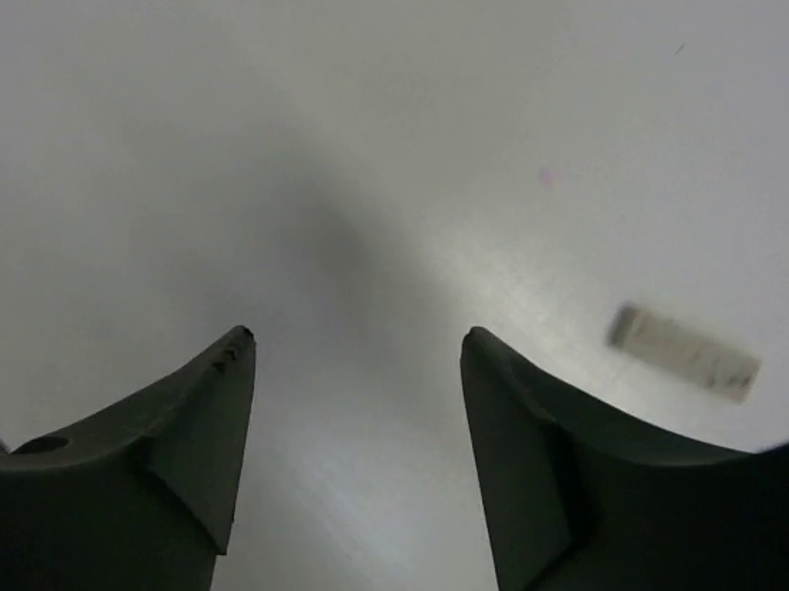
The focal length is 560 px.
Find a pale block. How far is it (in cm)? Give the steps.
Location: (684, 350)
Opposite edges: (673, 374), (694, 327)
Span in the image = √((694 − 673)² + (374 − 327)²) = 51 px
Real span ≈ 2.1 cm
Distance = focal length × real span ÷ span in the image = 560 × 2.1 ÷ 51 = 23.1 cm
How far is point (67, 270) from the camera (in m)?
0.255
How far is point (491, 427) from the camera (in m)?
0.114
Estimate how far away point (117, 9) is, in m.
0.255
